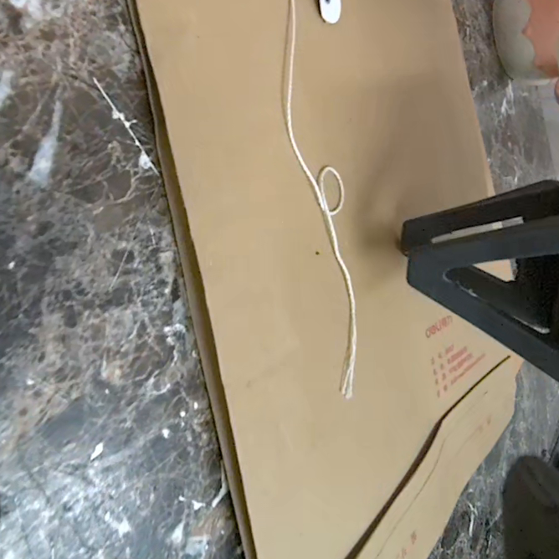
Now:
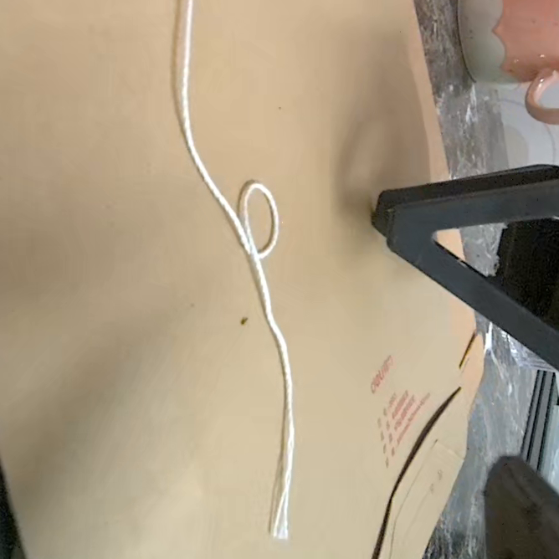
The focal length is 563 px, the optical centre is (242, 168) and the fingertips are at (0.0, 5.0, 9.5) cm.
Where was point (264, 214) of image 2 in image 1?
[334, 187]
